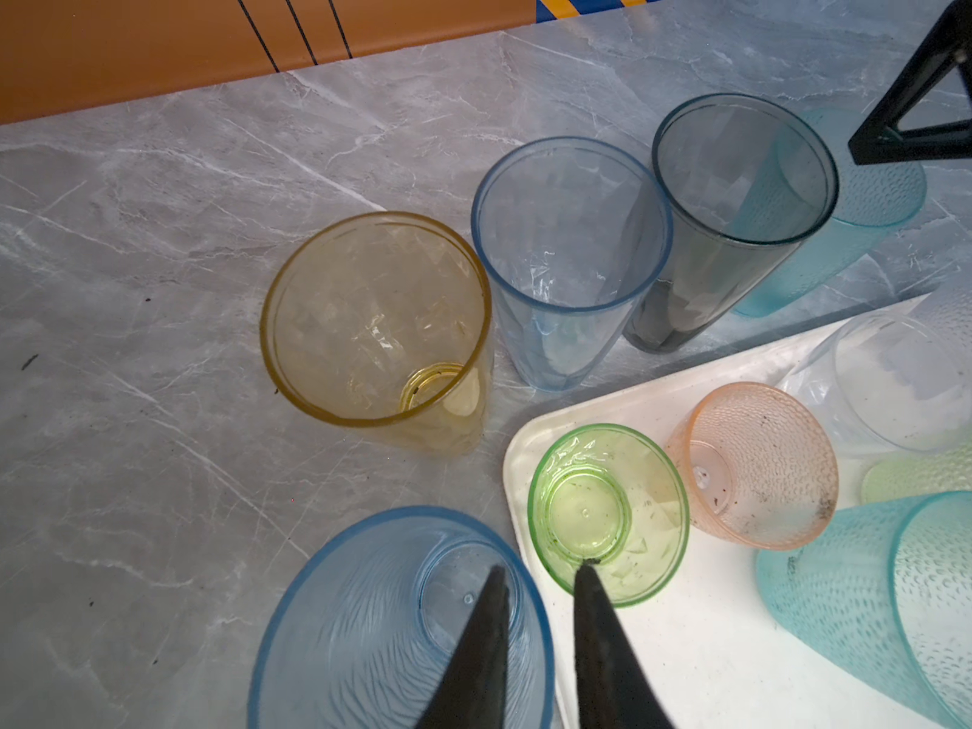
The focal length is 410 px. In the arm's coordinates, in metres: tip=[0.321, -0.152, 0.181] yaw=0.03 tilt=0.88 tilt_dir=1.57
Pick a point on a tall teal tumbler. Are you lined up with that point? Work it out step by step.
Tall teal tumbler: at (936, 593)
Spot straight below the gripper: (535, 583)
Gap right in the image ~ 0.199 m
Gap up in the image ~ -0.011 m
Image right, in the arm's axes = (cos(yaw), sin(yaw)) = (cos(0.03), sin(0.03)) = (1.000, 0.030)
Image up, in the arm's axes = (-sin(yaw), cos(yaw)) = (-0.030, 1.000)
Move = gap right * image right + gap up * image up = 0.199 * (1.000, 0.030) + (-0.011) * (-0.030, 1.000) = (0.199, -0.005) m
Goal = tip + move = (0.321, -0.152) + (0.199, -0.005) = (0.520, -0.157) m
Distance to move = sqrt(0.199**2 + (-0.005)**2) = 0.199 m
Lined up (within 0.02 m)? 0.199 >= 0.02, so no
